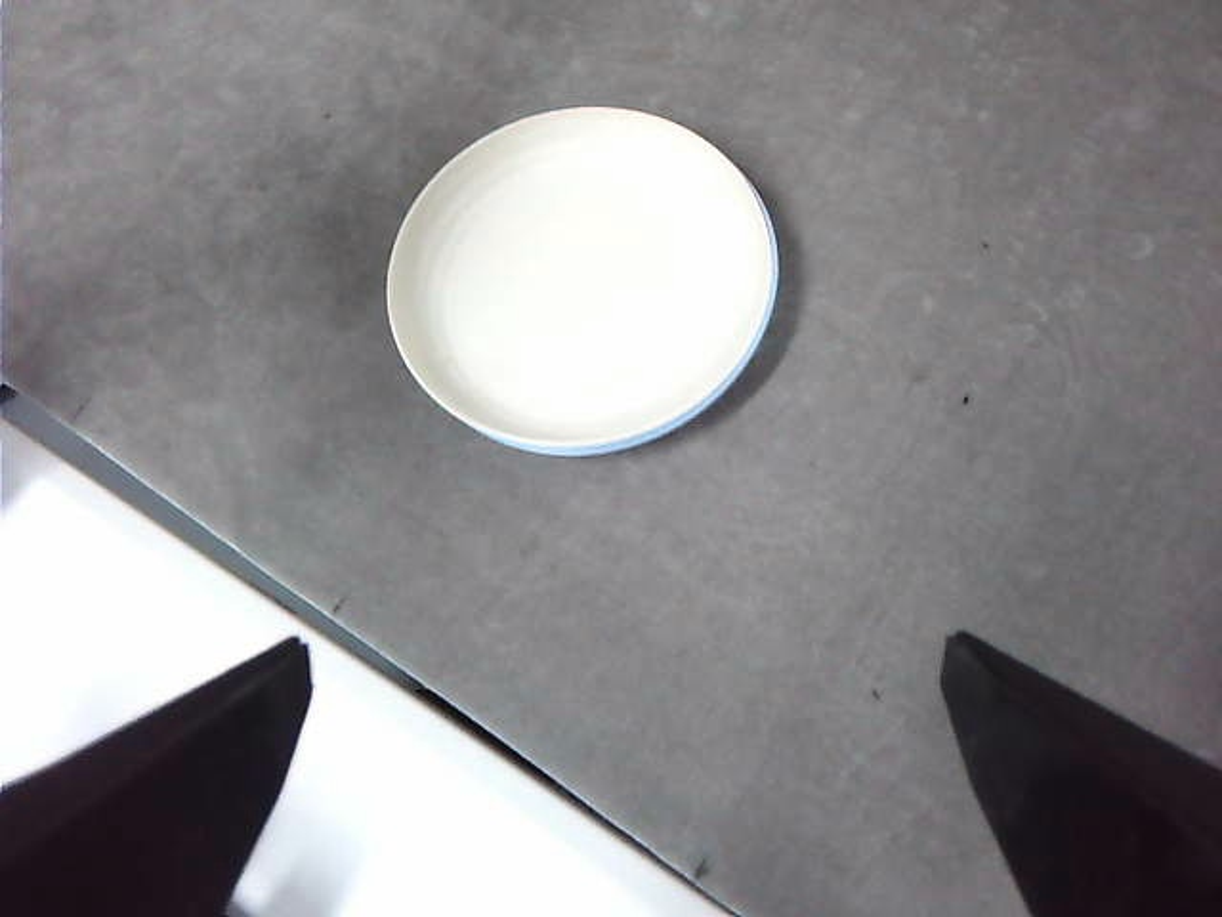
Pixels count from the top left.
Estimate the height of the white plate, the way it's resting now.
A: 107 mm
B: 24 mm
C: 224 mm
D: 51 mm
B
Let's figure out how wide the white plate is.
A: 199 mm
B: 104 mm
A
